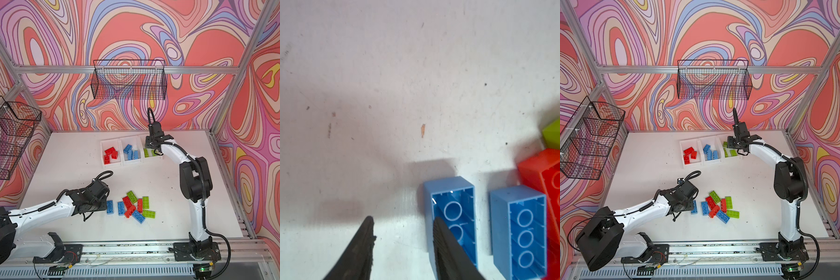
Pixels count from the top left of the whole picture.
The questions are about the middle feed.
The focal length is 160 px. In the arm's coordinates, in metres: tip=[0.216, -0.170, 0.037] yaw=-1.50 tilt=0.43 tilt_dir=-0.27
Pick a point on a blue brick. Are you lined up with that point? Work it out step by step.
Blue brick: at (453, 208)
Spot straight below the gripper: (395, 203)
Offset right in the image ≈ 0.041 m
Offset up in the image ≈ 0.001 m
Image right, in the arm's axes = (cos(yaw), sin(yaw)) = (cos(-1.50), sin(-1.50)) = (0.071, -0.997)
Image up, in the arm's axes = (-sin(yaw), cos(yaw)) = (0.997, 0.071)
Move = offset right × image right + offset up × image up = 0.041 × (0.071, -0.997) + 0.001 × (0.997, 0.071) = (0.004, -0.041) m
Goal = tip + move = (0.216, -0.170) + (0.004, -0.041) = (0.220, -0.211) m
Distance to move = √(0.004² + (-0.041)²) = 0.041 m
Lined up (within 0.02 m)? 0.041 ≥ 0.02, so no
